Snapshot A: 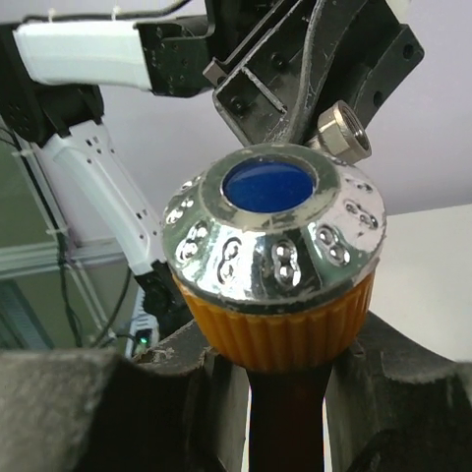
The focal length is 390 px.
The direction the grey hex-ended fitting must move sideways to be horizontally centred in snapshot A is left.
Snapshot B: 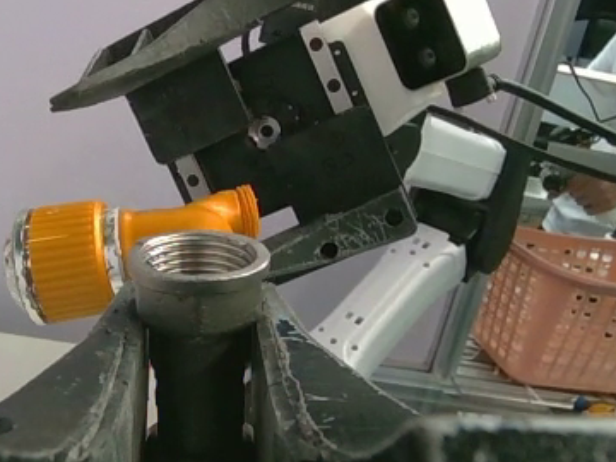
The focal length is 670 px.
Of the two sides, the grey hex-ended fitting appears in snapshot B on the left.
